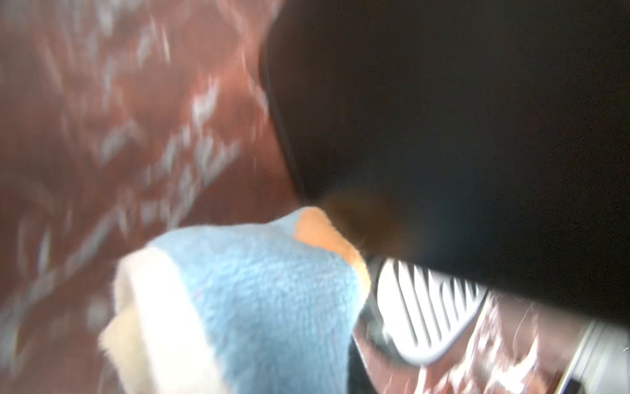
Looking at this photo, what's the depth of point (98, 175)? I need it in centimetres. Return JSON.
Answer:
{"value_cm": 8.0}
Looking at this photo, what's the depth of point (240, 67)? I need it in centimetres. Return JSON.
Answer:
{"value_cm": 10.2}
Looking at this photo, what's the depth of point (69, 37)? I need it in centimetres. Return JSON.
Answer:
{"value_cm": 7.6}
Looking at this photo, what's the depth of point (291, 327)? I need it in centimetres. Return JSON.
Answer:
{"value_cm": 5.9}
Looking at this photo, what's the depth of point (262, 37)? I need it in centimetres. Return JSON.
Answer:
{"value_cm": 10.6}
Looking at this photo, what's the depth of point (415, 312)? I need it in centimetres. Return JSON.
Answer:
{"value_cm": 12.0}
